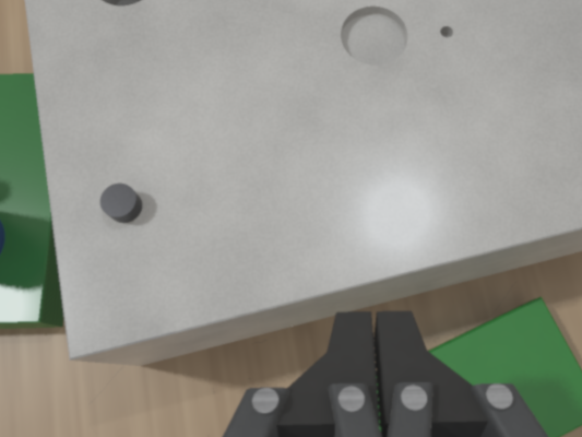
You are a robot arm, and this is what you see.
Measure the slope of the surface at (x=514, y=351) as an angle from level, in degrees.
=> 0
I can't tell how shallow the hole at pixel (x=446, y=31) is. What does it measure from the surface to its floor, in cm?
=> 0.4
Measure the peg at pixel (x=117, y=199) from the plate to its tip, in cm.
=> 0.7
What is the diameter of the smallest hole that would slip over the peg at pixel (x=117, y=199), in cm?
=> 1.0
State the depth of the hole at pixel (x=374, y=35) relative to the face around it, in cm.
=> 0.4
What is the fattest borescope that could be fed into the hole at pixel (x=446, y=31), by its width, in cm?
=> 0.4
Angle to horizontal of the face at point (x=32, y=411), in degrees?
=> 0
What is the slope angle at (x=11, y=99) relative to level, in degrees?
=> 0
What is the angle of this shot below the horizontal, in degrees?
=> 75
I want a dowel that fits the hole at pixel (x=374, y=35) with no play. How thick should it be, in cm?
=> 2.1
